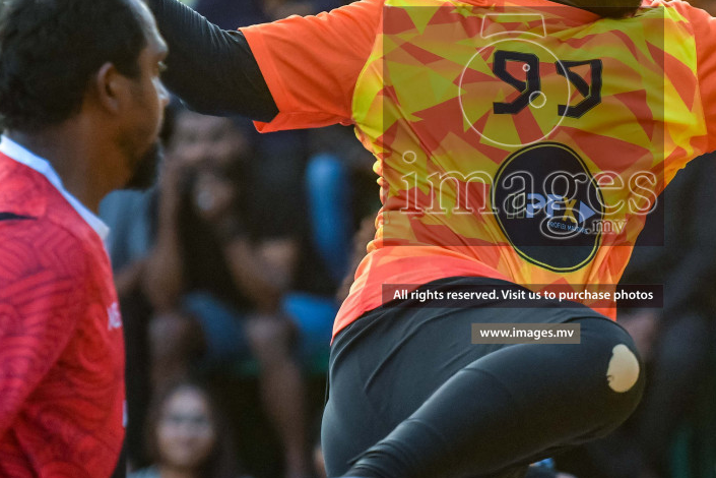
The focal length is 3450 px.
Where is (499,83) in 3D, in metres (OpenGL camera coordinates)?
(0.31, 0.34, -7.56)

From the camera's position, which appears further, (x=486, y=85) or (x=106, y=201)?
(x=106, y=201)

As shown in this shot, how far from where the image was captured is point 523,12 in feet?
25.1

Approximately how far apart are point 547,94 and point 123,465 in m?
1.47

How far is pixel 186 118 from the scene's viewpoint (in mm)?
16911

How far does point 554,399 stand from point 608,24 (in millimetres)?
1241

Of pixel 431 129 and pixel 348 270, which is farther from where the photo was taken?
pixel 348 270

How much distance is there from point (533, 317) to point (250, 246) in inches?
381

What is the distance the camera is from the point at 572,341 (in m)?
6.91

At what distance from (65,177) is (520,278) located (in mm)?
1511

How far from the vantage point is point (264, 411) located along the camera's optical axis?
56.7 feet

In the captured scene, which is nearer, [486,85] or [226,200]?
[486,85]

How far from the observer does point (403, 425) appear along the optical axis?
6.71 metres

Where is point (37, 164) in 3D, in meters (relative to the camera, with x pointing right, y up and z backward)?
(-0.59, 0.14, -6.40)

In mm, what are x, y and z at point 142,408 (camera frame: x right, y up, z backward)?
(-1024, -805, -16523)

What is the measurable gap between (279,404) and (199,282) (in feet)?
2.75

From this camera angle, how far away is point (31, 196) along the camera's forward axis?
6.28 m

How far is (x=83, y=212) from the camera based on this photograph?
6418 mm

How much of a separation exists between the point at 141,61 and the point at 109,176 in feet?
0.74

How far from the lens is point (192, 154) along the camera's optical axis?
55.3 ft

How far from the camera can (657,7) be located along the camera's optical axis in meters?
7.90
